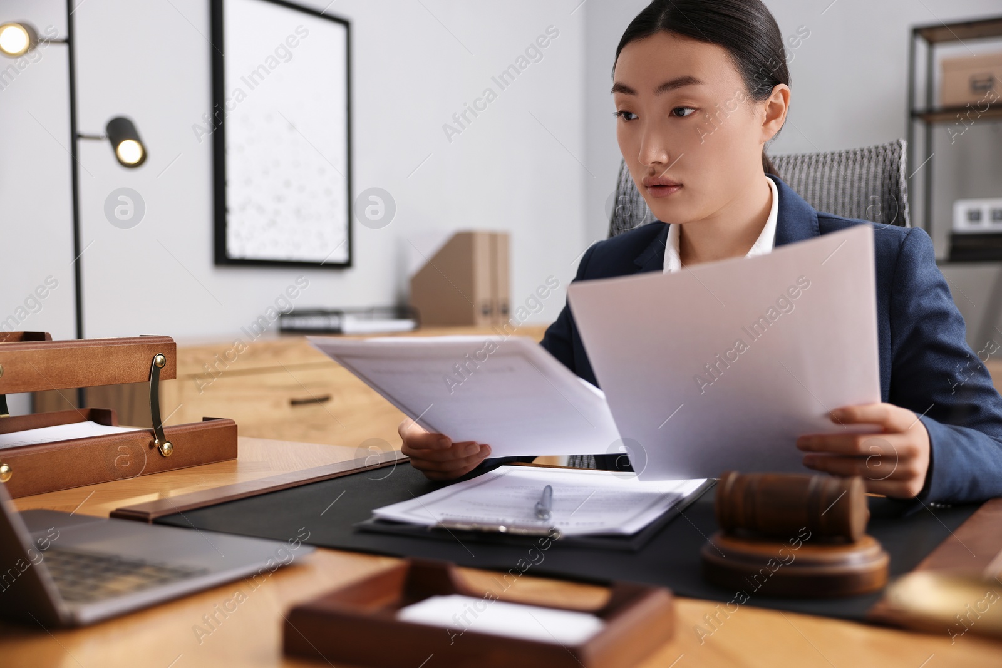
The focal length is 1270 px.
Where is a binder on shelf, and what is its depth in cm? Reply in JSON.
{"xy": [349, 320], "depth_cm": 284.0}
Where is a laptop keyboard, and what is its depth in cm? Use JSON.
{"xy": [106, 575], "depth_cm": 87.0}
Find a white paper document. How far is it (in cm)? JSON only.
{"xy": [568, 505], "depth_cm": 106.5}
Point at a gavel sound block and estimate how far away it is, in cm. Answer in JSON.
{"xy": [793, 536], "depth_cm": 87.9}
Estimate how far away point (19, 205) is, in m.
2.271
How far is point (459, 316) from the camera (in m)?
3.328
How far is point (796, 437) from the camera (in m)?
1.040
